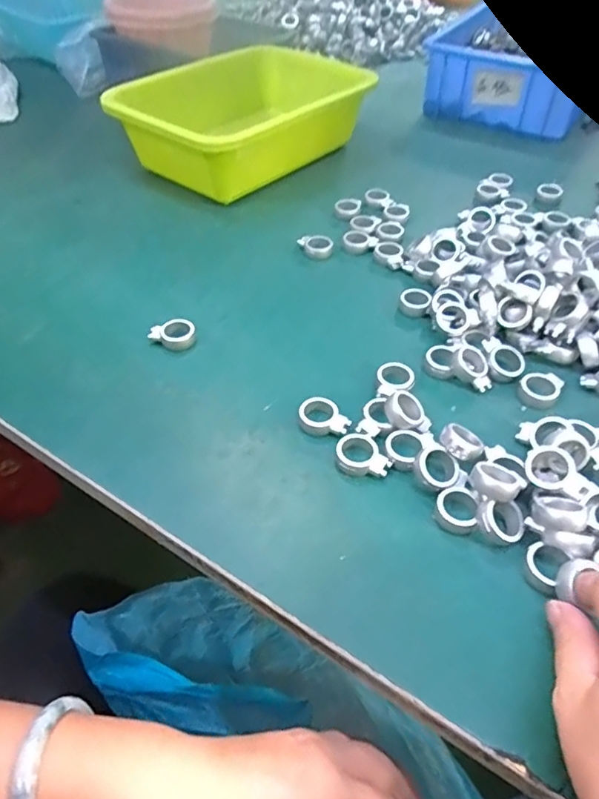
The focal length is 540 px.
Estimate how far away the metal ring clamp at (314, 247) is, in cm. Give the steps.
Endpoints: (297, 244), (333, 244)
Real size ≈ 3.4 cm
Apparent size = 333 − 297 = 36 px
Depth = focal length × real size / apparent size = 540 × 3.4 / 36 = 51.0 cm
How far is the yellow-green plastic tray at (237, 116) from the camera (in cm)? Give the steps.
Endpoints: (132, 149), (377, 75)
Real size ≈ 28.3 cm
Apparent size = √((377 − 132)² + (149 − 75)²) = 256 px
Depth = focal length × real size / apparent size = 540 × 28.3 / 256 = 59.7 cm
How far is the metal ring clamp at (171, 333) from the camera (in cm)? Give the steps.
Endpoints: (147, 335), (195, 335)
Real size ≈ 3.7 cm
Apparent size = 195 − 147 = 48 px
Depth = focal length × real size / apparent size = 540 × 3.7 / 48 = 41.6 cm
